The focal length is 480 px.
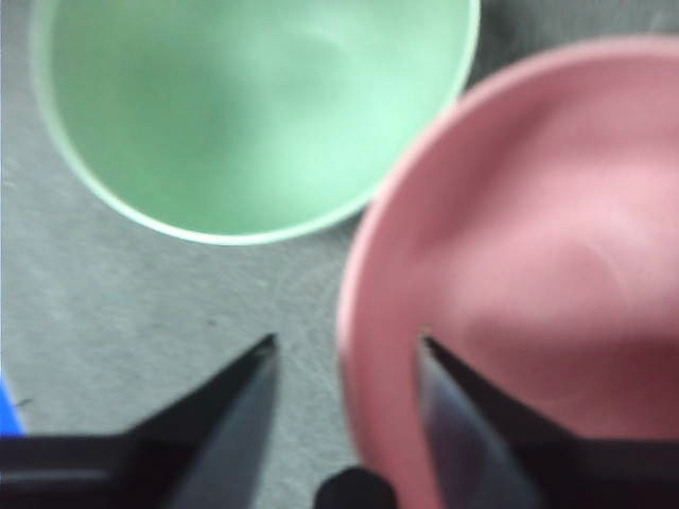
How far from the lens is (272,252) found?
22.3 cm

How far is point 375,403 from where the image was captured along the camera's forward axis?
137 millimetres

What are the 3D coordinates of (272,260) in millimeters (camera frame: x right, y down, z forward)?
(-35, 3, 222)

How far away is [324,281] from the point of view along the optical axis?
219 millimetres

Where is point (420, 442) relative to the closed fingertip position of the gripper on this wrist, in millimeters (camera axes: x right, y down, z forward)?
(22, 32, 12)

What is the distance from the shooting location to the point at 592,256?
0.632ft

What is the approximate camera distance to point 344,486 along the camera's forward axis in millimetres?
91

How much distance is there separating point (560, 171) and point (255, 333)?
5.72 inches

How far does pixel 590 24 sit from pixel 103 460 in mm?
235

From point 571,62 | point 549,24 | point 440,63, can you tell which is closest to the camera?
point 571,62

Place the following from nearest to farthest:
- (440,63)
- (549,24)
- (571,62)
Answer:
(571,62)
(440,63)
(549,24)

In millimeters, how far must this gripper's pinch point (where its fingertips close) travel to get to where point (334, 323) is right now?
84

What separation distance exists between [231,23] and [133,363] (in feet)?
0.54

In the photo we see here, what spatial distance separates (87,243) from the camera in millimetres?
233

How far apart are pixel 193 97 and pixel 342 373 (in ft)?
0.50

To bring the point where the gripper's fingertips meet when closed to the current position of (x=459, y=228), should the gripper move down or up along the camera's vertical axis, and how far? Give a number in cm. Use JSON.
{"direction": "up", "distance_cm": 3.5}

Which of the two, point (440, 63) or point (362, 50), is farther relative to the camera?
point (362, 50)

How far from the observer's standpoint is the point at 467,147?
0.464 feet

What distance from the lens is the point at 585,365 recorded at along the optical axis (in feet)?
0.60

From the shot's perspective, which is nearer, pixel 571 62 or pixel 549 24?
pixel 571 62

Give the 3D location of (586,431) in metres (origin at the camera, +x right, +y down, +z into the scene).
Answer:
(0.088, 0.066, 0.178)

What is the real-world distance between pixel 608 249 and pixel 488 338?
0.06 meters

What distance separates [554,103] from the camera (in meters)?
0.14

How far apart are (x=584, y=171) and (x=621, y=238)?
0.112 ft

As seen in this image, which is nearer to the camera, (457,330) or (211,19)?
(457,330)

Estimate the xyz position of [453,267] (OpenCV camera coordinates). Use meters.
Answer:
(0.040, 0.006, 0.182)

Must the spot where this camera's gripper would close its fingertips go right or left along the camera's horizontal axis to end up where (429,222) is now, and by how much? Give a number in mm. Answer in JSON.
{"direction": "right", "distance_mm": 27}
